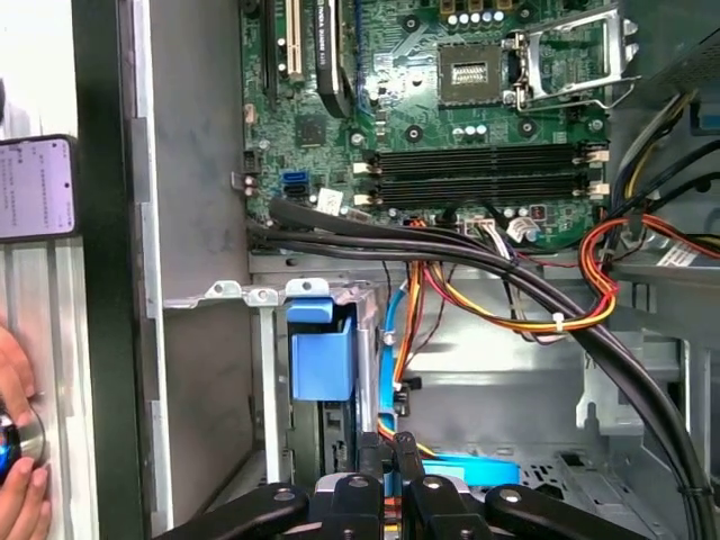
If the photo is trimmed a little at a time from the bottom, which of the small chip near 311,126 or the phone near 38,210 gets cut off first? the phone
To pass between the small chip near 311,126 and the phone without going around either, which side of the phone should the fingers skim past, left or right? right
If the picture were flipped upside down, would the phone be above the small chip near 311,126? yes
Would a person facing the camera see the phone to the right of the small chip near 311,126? yes
